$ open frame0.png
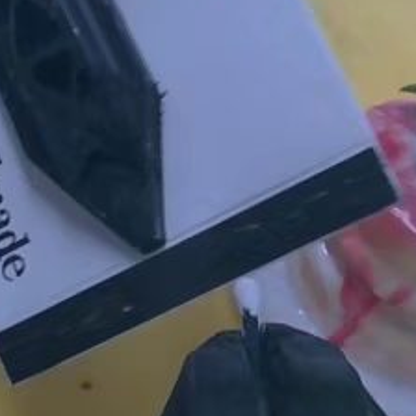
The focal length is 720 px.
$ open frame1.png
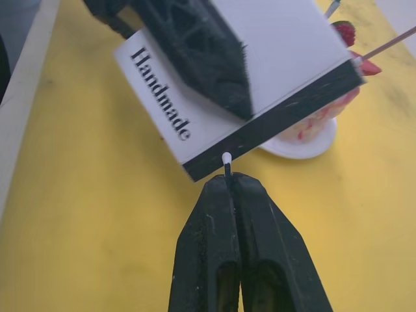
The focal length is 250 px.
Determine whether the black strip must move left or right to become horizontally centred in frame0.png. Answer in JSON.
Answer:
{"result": "left"}
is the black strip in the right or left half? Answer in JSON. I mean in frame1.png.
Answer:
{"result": "right"}
